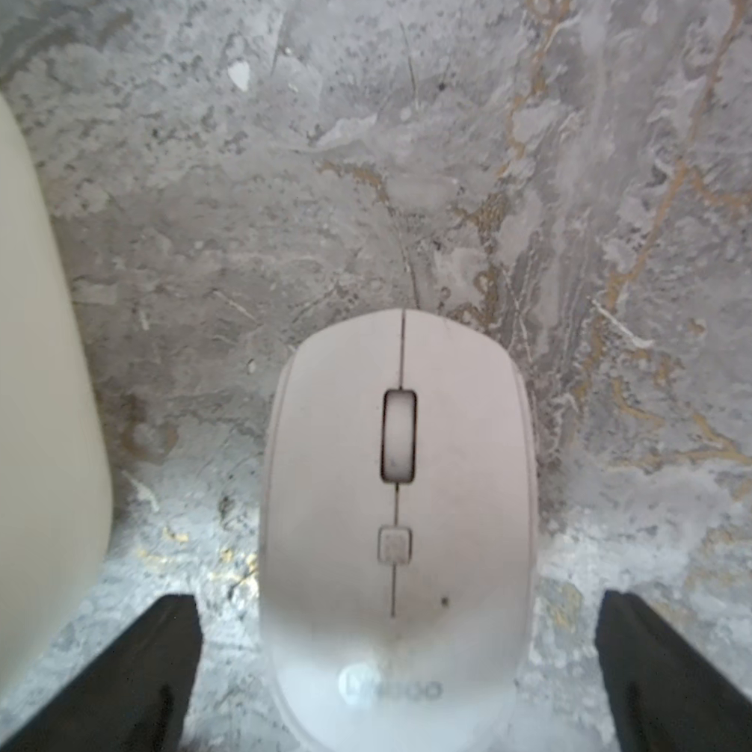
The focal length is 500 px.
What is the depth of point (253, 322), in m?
0.124
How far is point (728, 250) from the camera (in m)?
0.116
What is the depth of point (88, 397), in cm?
11.9
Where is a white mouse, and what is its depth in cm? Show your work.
Location: (398, 506)
Edge pixels: (260, 537), (533, 550)
Apparent size = sqrt((533 - 260)**2 + (550 - 537)**2) = 273 px
Physical size ~ 5.6 cm
Depth = focal length * physical size / apparent size = 500 * 5.6 / 273 = 10.3 cm
